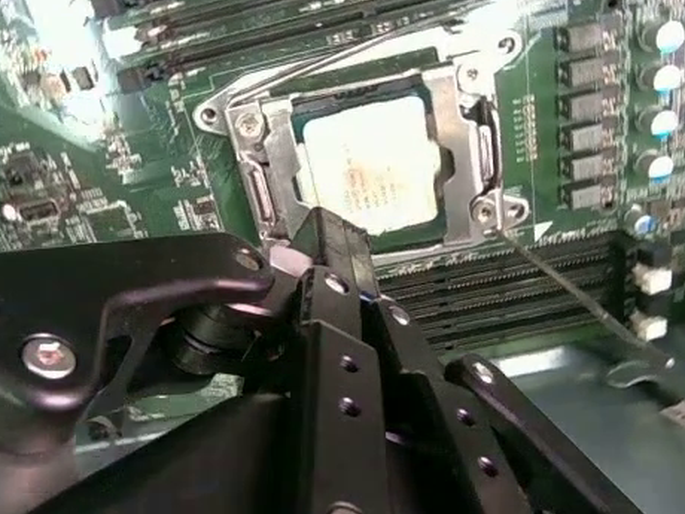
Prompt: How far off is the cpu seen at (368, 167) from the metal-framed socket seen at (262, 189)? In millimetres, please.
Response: That's roughly 36 mm.

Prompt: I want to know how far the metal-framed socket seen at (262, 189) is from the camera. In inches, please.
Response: Roughly 7.8 in from the viewpoint.

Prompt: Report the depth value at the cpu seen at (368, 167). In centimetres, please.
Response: I'd say 19.4 cm.

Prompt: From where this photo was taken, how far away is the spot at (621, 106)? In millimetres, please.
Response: Roughly 201 mm.

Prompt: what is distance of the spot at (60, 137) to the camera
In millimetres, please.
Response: I'd estimate 189 mm.

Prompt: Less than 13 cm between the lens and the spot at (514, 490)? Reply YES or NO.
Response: YES.

